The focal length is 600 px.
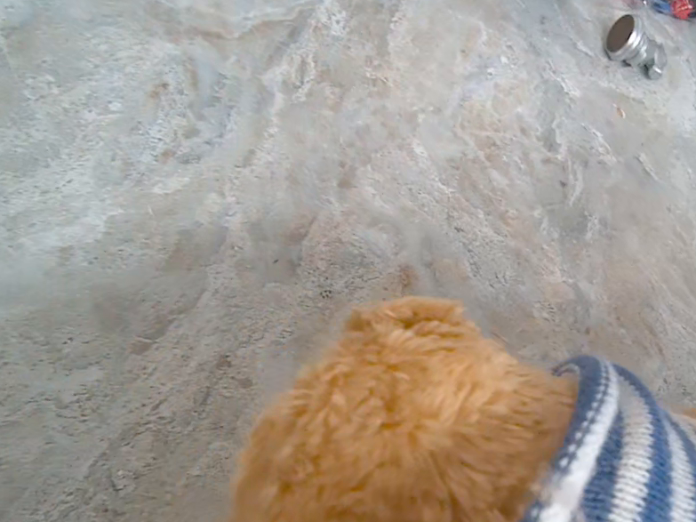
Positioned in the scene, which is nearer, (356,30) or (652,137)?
(356,30)

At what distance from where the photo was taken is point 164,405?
0.266 metres

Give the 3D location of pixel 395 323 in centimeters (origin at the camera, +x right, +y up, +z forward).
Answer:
(1.2, -1.5, 14.1)

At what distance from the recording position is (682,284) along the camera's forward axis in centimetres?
37.5

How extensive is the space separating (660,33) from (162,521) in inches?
18.81

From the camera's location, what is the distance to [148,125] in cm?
32.1

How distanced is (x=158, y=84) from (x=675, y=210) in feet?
1.092

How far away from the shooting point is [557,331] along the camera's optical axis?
1.094 feet

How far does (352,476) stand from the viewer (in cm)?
11.9

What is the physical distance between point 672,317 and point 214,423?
28.7 centimetres

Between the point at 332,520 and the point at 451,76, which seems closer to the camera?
the point at 332,520

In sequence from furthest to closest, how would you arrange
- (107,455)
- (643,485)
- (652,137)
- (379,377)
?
1. (652,137)
2. (107,455)
3. (379,377)
4. (643,485)

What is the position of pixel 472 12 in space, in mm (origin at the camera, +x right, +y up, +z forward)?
(86, 151, 419)

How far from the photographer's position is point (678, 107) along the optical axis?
44.4cm

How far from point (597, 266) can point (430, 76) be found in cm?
15.2

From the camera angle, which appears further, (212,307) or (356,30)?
(356,30)

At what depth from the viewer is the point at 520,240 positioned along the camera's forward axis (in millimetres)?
353

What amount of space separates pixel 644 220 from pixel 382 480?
0.340 meters

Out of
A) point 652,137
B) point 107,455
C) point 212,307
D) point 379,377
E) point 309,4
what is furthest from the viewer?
point 652,137

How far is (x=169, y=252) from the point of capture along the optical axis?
0.971ft

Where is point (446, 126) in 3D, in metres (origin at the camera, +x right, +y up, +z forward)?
(0.062, 0.073, 0.373)

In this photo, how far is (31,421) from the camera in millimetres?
252

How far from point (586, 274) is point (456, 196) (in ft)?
0.306
